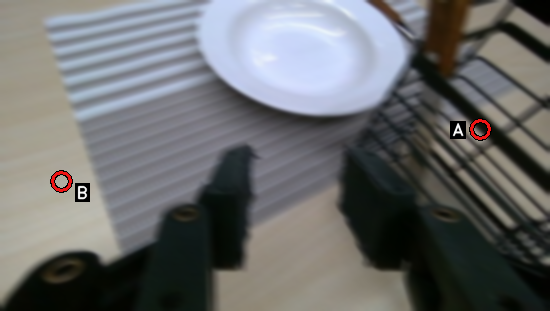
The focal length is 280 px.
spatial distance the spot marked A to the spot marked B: 26.9cm
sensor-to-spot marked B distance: 21.3cm
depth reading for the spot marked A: 11.6cm
